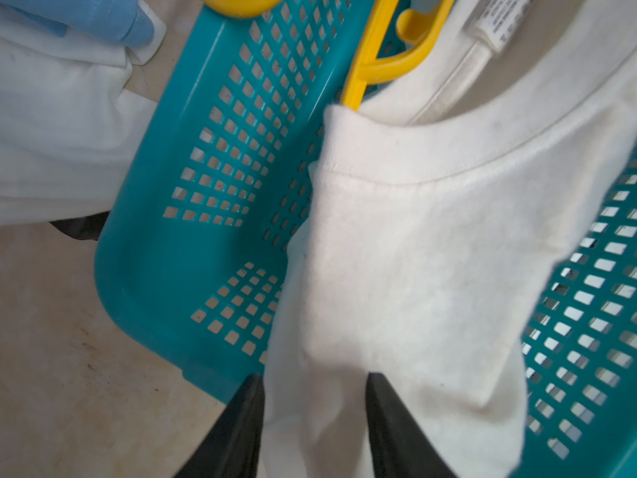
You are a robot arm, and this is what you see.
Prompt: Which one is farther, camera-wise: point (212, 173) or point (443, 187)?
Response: Point (212, 173)

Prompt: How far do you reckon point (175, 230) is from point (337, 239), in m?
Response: Around 0.094 metres

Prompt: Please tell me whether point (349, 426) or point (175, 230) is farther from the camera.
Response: Point (175, 230)

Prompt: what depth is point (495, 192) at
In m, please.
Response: Around 0.107 metres

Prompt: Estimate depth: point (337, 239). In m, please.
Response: Around 0.098 metres

